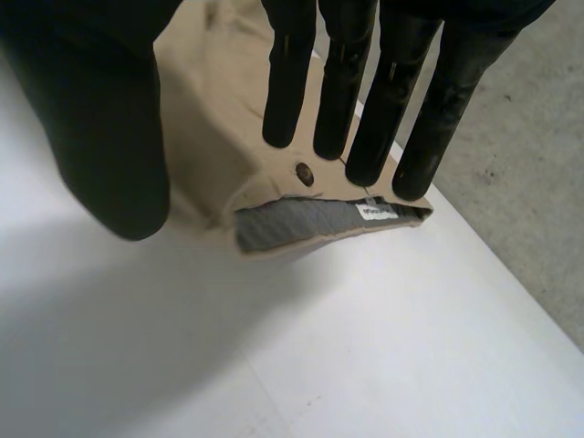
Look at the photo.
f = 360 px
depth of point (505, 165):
56 cm
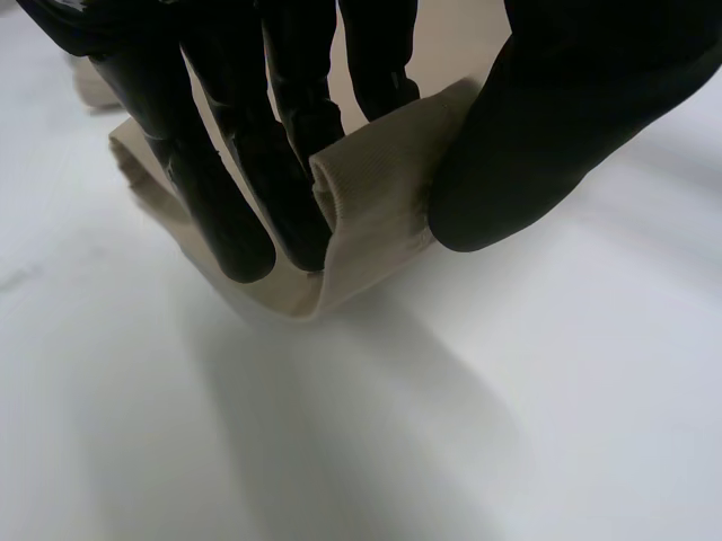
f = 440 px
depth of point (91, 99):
49 cm
